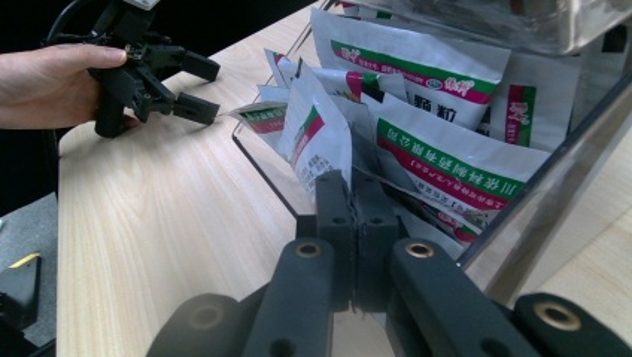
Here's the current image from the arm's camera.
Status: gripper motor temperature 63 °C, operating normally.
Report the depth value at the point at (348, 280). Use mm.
83 mm
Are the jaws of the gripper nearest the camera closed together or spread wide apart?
The jaws of the nearest gripper are closed together.
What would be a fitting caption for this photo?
A robotic gripper reaches toward printed packets in a clear container on a wooden table.
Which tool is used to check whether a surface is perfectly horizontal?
A spirit level
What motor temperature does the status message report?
The status message reports a motor temperature of 63 °C.
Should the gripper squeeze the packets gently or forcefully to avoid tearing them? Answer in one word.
Gently
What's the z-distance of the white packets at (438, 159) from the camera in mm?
104 mm
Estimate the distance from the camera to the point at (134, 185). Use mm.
295 mm
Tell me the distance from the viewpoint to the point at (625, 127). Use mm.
89 mm
